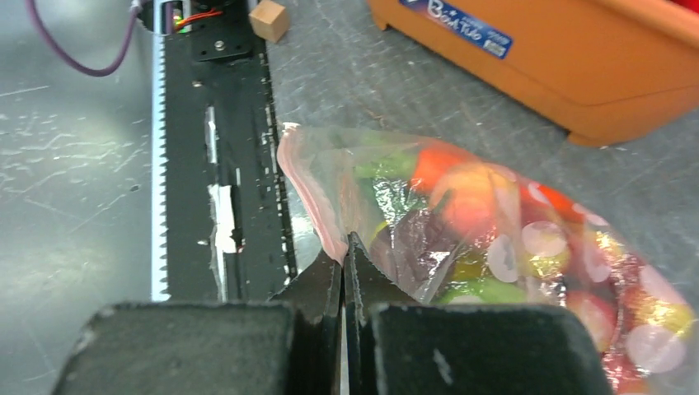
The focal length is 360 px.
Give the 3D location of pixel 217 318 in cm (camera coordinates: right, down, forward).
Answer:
(-1.2, 1.1, 3.3)

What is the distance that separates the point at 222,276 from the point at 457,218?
0.721 feet

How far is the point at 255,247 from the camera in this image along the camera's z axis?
338mm

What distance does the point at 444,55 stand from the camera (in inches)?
14.75

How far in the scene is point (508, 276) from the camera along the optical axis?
8.56 inches

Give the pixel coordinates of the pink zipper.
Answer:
(309,193)

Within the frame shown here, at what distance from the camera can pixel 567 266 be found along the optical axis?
224mm

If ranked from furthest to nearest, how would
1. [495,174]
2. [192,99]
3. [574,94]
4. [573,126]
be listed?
[192,99], [573,126], [574,94], [495,174]

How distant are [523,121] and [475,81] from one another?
0.227 ft

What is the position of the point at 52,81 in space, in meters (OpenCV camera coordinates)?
(-0.340, -0.136, 0.406)

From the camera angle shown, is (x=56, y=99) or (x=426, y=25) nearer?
(x=426, y=25)

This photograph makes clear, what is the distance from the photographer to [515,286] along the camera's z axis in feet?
0.71

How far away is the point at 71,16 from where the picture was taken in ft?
1.45

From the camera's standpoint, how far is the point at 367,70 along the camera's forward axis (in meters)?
0.40

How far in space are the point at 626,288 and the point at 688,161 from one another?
0.24 metres

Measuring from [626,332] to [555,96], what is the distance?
207 mm

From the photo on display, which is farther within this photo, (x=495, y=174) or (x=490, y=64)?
(x=490, y=64)

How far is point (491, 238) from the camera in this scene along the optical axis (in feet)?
0.74
